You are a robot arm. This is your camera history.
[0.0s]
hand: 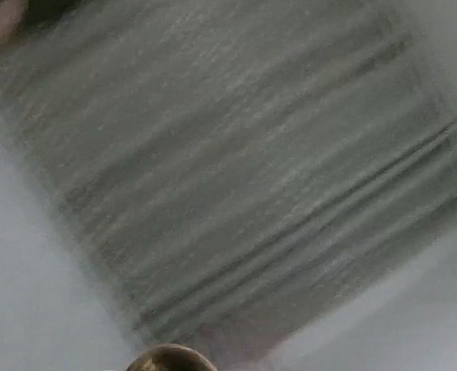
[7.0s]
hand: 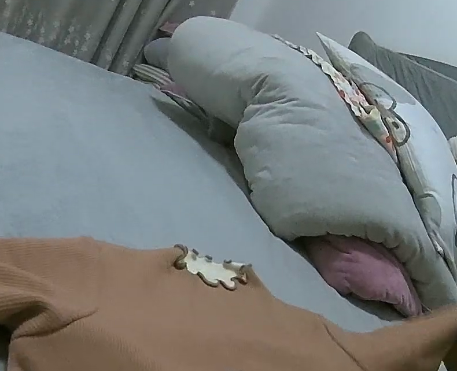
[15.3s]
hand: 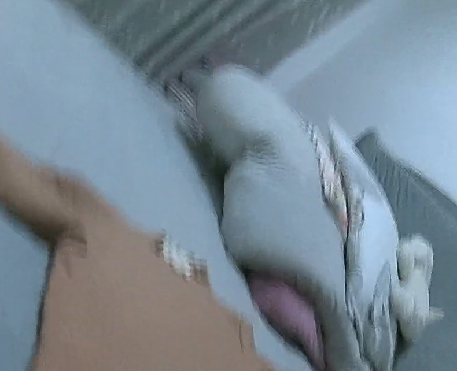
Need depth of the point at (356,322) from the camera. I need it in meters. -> Looks like 0.91 m.
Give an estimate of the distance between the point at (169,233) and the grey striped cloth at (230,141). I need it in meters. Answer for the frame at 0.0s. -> approx 0.62 m
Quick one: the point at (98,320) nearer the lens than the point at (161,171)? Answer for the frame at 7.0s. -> yes
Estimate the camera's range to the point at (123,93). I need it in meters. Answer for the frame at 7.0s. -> Its depth is about 1.12 m.
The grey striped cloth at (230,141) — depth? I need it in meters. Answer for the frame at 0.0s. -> Somewhere near 2.41 m.
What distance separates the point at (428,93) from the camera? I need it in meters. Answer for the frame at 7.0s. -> It's roughly 1.39 m from the lens.
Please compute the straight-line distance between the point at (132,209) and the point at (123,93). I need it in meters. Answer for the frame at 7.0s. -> It comes to 0.72 m.
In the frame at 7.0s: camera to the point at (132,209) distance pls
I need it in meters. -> Roughly 0.48 m from the viewpoint.
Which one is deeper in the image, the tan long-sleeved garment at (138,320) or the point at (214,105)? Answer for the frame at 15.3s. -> The point at (214,105) sits farther back.
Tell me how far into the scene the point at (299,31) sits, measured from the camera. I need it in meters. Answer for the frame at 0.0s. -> Depth: 2.42 m.
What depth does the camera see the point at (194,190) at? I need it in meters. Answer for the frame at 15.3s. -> Estimated at 1.04 m.
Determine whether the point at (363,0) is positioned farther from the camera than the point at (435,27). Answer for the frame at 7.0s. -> yes
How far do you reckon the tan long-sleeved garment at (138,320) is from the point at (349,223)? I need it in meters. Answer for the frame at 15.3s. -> ~0.74 m
